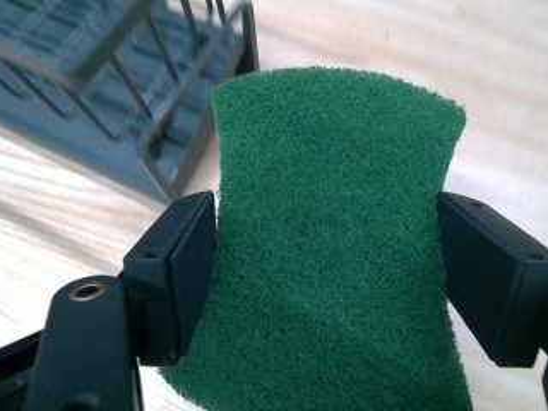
1. Which sits in front relative to the camera, pixel (418, 266) or pixel (456, 21)?
Pixel (418, 266).
2. So how far away from us is pixel (271, 216) in this picture? In centimetres, please.
~8.3 centimetres.
3. the depth at pixel (329, 279)? In centimetres, please.
~7.8 centimetres.
